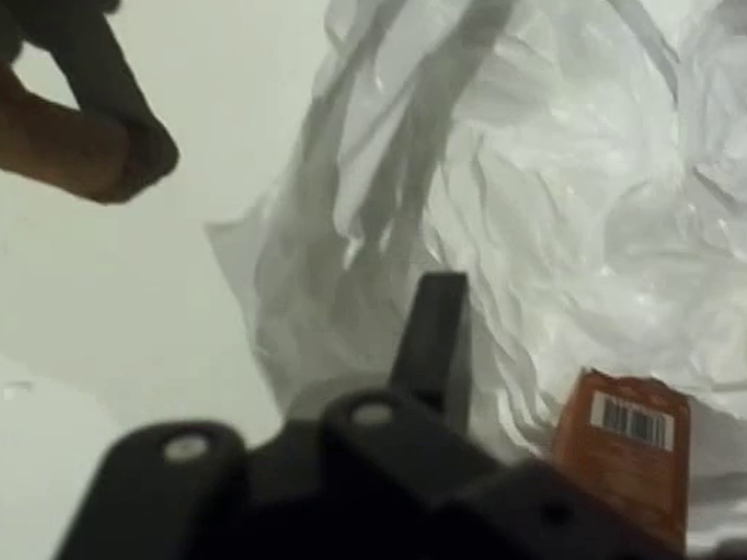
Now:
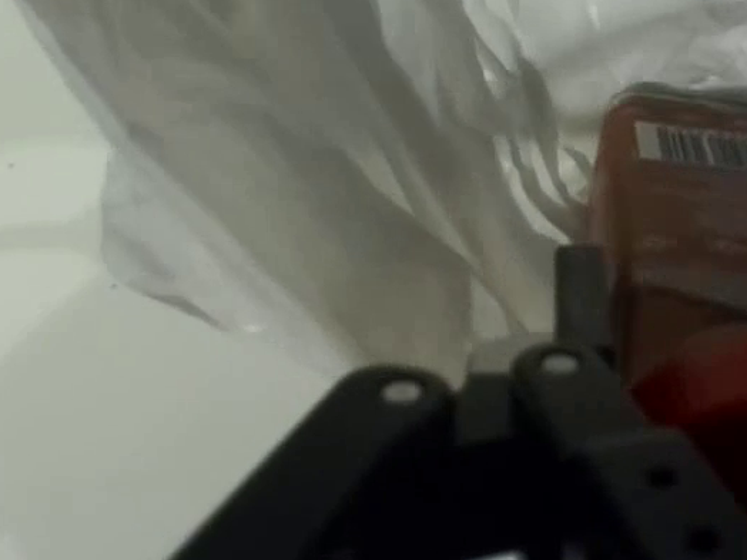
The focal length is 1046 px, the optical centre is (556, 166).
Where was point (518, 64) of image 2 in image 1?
[509, 358]
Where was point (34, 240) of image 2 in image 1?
[175, 385]
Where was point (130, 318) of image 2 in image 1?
hidden
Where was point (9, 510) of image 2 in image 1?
hidden
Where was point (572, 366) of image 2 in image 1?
on the gripper
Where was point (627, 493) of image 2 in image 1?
on the gripper
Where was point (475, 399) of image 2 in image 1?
on the gripper
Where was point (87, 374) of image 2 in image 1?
hidden
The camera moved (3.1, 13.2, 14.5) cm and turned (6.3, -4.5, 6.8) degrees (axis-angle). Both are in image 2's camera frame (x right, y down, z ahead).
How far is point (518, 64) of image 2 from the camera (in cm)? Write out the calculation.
In image 1: (509, 358)
Lens distortion: small
Corrected for the turn = (509, 358) rotated by (-6.3, 4.5, -6.8) degrees = (622, 479)
Shift in y = 479 − 64 = 415 px
Pixels from centre = 479 − 166 = 313 px
Depth = (focal length × move down − pixels from centre × move ahead) ÷ shift = (1046 × 13.2 − 313 × 14.5) ÷ 415 = (13807.2 − 4538.5) ÷ 415 = 9268.7 ÷ 415 = 22.3 cm
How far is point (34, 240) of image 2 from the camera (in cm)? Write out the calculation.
In image 1: (175, 385)
Lens distortion: small
Corrected for the turn = (175, 385) rotated by (-6.3, 4.5, -6.8) degrees = (290, 541)
Shift in y = 541 − 240 = 301 px
Pixels from centre = 541 − 166 = 375 px
Depth = (focal length × move down − pixels from centre × move ahead) ÷ shift = (1046 × 13.2 − 375 × 14.5) ÷ 301 = (13807.2 − 5437.5) ÷ 301 = 8369.7 ÷ 301 = 27.8 cm
